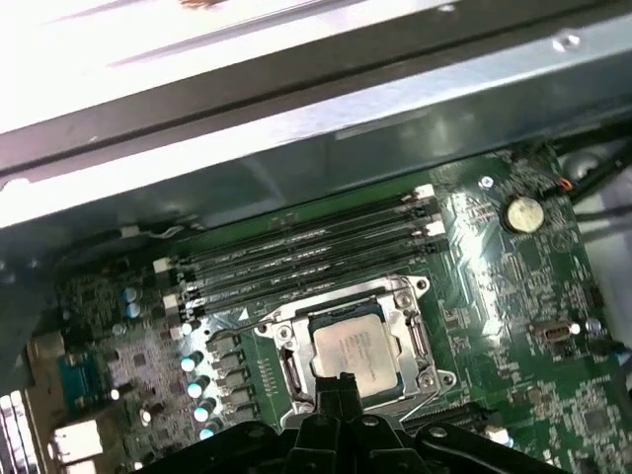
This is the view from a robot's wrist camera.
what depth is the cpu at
8.5 inches
